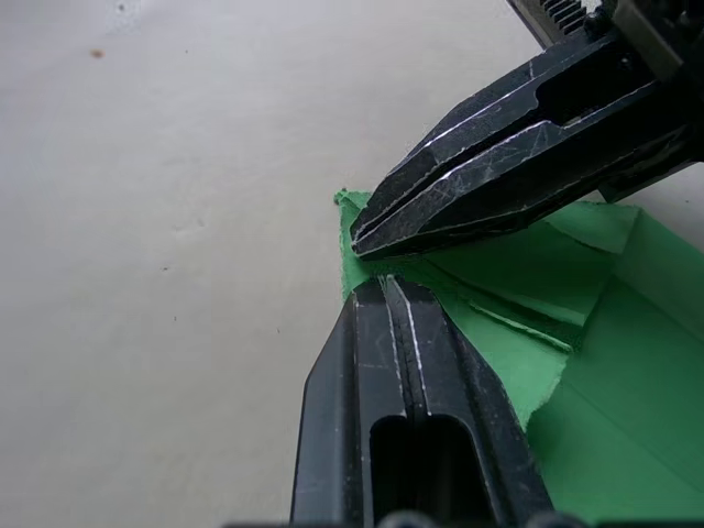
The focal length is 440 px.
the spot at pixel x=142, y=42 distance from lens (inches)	5.6
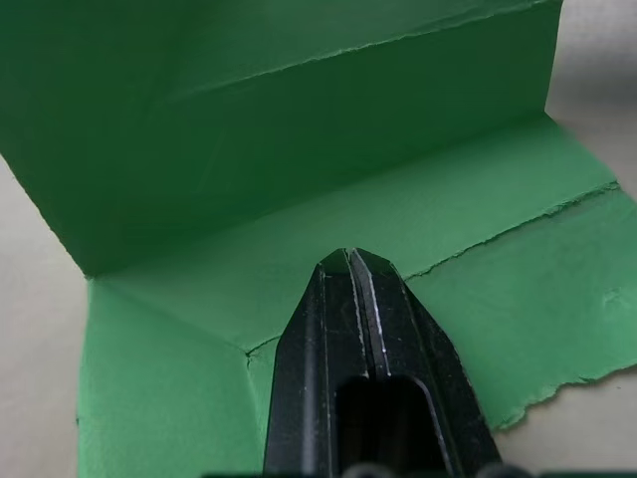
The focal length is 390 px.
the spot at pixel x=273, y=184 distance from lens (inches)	4.6
